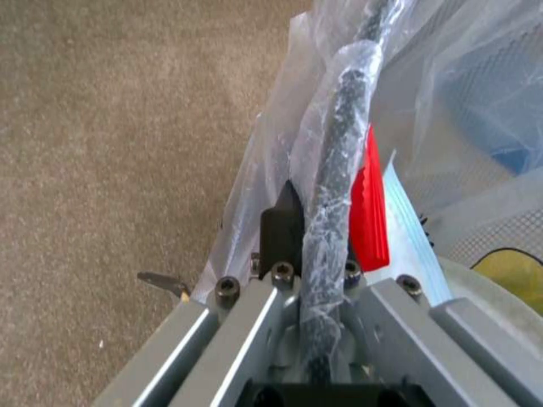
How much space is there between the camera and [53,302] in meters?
0.296

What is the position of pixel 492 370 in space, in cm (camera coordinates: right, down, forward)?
(5.3, 3.0, 6.5)

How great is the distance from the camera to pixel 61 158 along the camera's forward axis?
1.102ft

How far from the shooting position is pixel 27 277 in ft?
0.962

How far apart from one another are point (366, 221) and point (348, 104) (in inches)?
1.77

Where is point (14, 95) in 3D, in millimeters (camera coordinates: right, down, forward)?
(-316, -103, 337)

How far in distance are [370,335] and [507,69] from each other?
16.8 cm

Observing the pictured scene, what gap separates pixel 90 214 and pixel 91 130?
8.8 centimetres

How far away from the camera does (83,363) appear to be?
29.0 centimetres

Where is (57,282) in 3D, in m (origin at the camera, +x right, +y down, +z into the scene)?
(-0.235, 0.064, 0.301)

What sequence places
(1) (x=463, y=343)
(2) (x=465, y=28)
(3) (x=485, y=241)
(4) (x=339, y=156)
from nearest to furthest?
(1) (x=463, y=343) → (4) (x=339, y=156) → (2) (x=465, y=28) → (3) (x=485, y=241)

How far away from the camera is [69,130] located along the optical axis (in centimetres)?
34.8

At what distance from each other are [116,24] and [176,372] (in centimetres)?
46.4

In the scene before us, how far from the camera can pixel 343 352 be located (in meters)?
0.094

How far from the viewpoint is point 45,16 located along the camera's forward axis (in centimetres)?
37.7

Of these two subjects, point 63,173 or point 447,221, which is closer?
point 447,221

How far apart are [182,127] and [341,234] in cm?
35.4

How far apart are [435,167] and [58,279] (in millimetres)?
385

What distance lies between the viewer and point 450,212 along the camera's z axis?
23.3 centimetres

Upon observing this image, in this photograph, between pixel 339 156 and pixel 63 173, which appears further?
pixel 63 173

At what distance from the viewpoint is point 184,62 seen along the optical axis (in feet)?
1.422

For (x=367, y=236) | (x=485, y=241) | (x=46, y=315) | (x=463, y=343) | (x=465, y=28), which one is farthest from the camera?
(x=46, y=315)

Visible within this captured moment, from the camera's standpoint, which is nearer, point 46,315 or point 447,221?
point 447,221
